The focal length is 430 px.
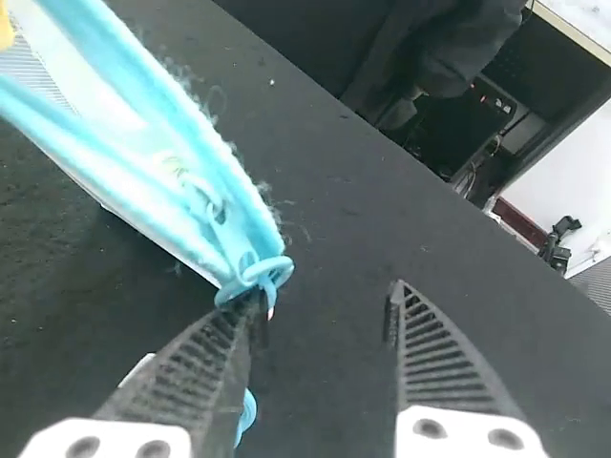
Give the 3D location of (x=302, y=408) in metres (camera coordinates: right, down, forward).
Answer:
(0.002, 0.110, 0.259)

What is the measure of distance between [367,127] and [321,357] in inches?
9.72

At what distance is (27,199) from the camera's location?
265 mm

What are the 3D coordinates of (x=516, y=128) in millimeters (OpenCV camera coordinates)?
(655, -286, 1312)

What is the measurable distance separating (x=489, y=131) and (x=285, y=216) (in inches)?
46.83

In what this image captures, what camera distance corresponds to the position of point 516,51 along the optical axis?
3.867ft

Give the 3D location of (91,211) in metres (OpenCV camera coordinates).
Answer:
(-0.131, -0.008, 0.276)

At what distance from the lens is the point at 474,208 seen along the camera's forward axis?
0.433 m

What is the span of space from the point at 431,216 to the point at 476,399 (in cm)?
33.0

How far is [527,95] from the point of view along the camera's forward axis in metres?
1.237

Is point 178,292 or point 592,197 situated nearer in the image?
point 178,292

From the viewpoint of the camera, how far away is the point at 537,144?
1.300 metres

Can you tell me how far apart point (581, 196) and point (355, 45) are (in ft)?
4.110

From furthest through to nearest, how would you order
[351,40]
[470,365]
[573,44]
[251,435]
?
[573,44]
[351,40]
[251,435]
[470,365]

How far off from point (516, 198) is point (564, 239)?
0.233m

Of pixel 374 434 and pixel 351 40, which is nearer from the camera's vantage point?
pixel 374 434

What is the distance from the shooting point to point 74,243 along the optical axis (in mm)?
260

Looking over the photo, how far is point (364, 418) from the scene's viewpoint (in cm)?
27.1

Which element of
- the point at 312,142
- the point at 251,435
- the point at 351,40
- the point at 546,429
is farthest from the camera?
the point at 351,40

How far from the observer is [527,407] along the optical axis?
1.062 feet

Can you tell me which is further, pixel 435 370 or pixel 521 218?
pixel 521 218

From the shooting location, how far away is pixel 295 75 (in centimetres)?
43.9

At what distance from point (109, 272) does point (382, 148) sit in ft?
0.913
